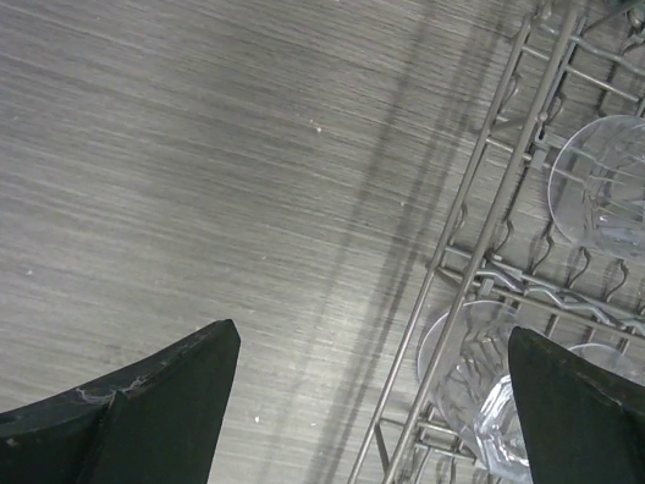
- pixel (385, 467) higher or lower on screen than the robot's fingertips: Lower.
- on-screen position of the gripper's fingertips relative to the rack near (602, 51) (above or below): Below.
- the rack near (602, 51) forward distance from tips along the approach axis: 8.3 in.
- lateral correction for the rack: Right.
